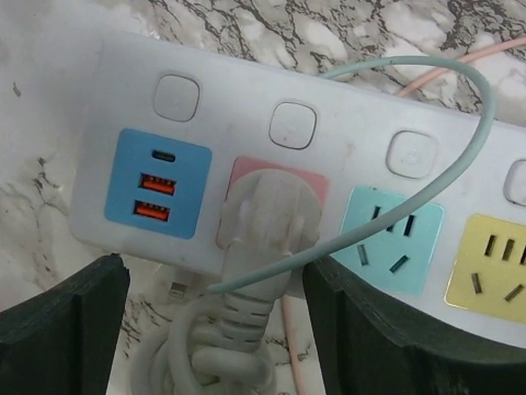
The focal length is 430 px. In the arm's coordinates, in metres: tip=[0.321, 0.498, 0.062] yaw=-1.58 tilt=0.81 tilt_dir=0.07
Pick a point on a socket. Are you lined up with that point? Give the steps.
Socket: at (506, 259)
Spot straight below the gripper: (218, 260)
Error right in the image ~ 0.101 m
Error up in the image ~ 0.000 m
Image right, in the arm's axes = (cos(yaw), sin(yaw)) = (cos(-1.58), sin(-1.58)) = (-0.009, -1.000)
Image up, in the arm's axes = (-sin(yaw), cos(yaw)) = (1.000, -0.009)
Move = error right * image right + error up * image up = 0.101 * (-0.009, -1.000) + 0.000 * (1.000, -0.009) = (-0.001, -0.101) m
Goal = tip + move = (0.321, 0.498) + (-0.001, -0.101) = (0.320, 0.397) m
Distance to move = sqrt((-0.001)**2 + (-0.101)**2) = 0.101 m
Lined up (within 0.02 m)? 0.101 >= 0.02, so no
